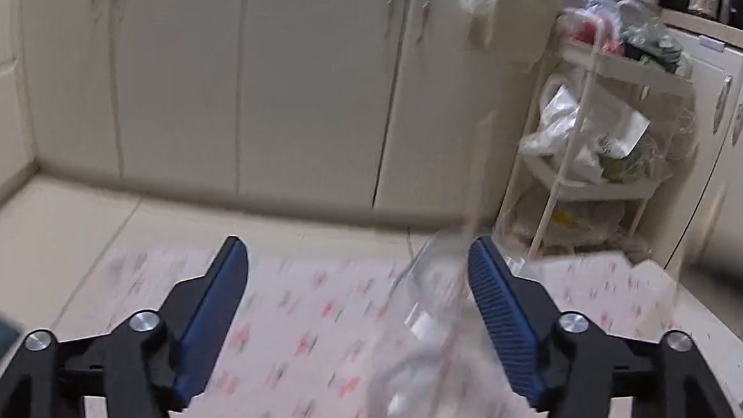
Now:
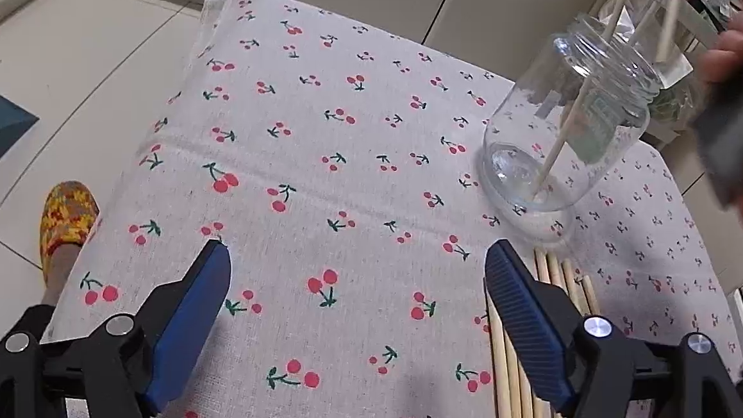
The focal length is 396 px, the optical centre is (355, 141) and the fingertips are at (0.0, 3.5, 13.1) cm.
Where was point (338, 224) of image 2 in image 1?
out of view
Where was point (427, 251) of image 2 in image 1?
out of view
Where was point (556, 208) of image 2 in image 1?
[469, 414]
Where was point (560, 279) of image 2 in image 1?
out of view
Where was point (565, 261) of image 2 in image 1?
out of view
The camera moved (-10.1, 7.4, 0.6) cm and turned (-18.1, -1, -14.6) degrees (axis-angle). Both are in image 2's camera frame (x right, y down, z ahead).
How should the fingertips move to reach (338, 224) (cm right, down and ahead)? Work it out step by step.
In image 1: out of view, so can't triangulate
Depth by eye ≈ 18.3 cm
Right of the camera = (x − centre x) × depth ÷ focal length = (338 − 355) × 18.3 ÷ 396 = -0.8 cm
Down from the camera = (y − centre y) × depth ÷ focal length = (224 − 141) × 18.3 ÷ 396 = 3.8 cm
Offset = (right, down, depth) − fingertips = (-0.8, 3.8, 18.3) − (0.0, 3.5, 13.1) = (-0.8, 0.3, 5.2) cm
Would closing now pinch that exact spot? no
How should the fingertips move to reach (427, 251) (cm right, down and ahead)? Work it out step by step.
In image 1: out of view, so can't triangulate
Depth by eye ≈ 19.1 cm
Right of the camera ≈ 3.6 cm
Down from the camera ≈ 5.5 cm
Offset = (right, down, depth) − fingertips = (3.6, 5.5, 19.1) − (0.0, 3.5, 13.1) = (3.6, 2.0, 6.0) cm
Would closing now pinch that exact spot? no
